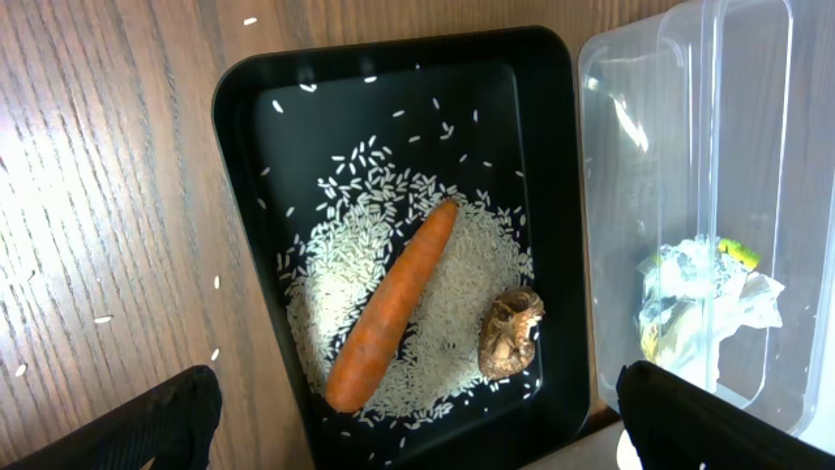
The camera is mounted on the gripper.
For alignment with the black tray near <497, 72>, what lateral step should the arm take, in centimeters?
4.7 to the right
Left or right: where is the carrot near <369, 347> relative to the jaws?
left
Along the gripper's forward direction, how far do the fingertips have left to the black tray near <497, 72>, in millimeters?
205
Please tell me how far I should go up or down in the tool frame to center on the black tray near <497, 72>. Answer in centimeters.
4.8 up
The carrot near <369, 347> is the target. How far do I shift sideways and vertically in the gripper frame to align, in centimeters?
2.8 to the left, 8.7 down
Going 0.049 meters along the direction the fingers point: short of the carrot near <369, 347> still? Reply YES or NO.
YES
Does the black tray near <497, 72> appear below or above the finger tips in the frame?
above
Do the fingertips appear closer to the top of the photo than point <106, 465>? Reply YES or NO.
YES
